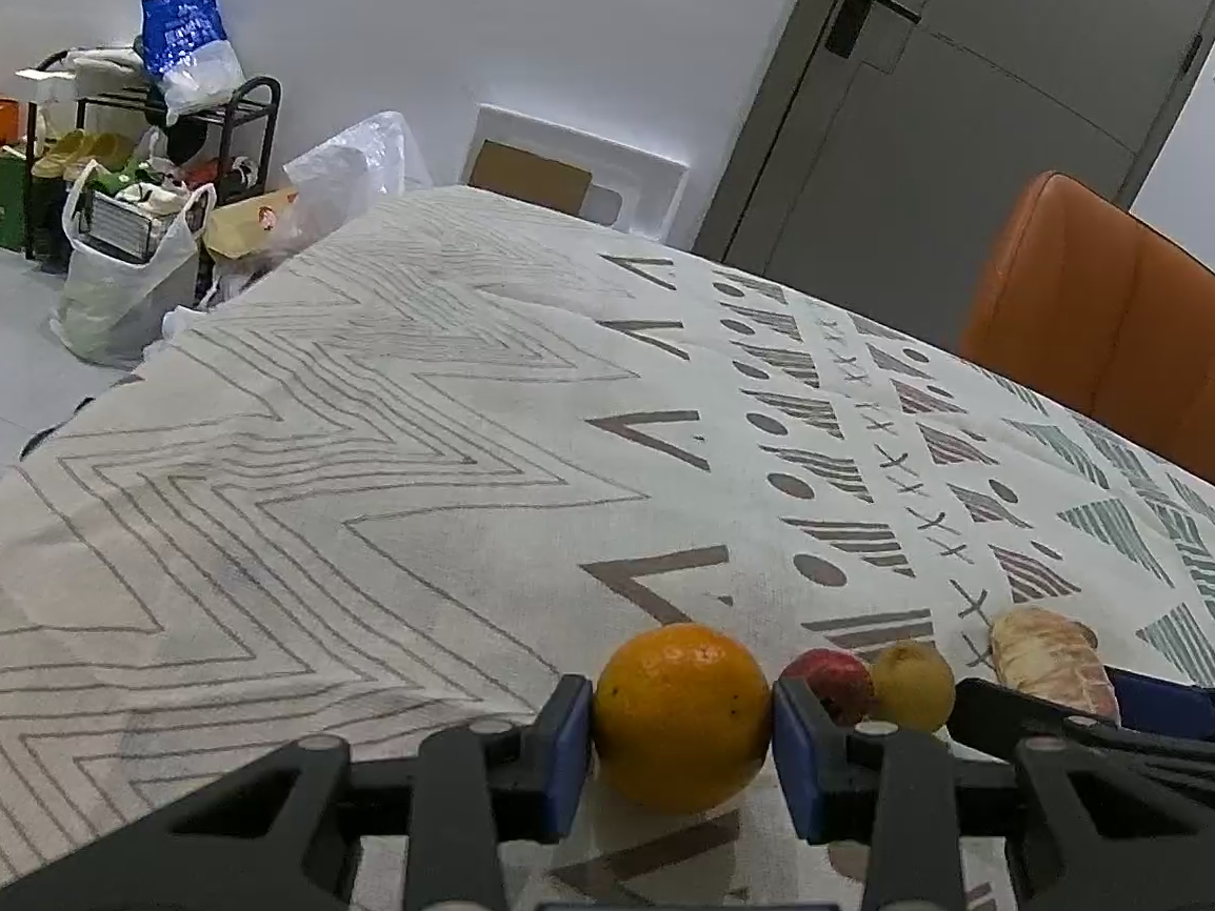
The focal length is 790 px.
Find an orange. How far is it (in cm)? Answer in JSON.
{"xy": [679, 695], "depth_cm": 13.5}
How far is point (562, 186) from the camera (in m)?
1.502
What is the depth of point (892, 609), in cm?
23.9
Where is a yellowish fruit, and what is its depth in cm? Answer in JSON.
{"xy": [913, 676], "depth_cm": 19.7}
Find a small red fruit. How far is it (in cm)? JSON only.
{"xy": [837, 676], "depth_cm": 19.1}
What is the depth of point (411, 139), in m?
1.360
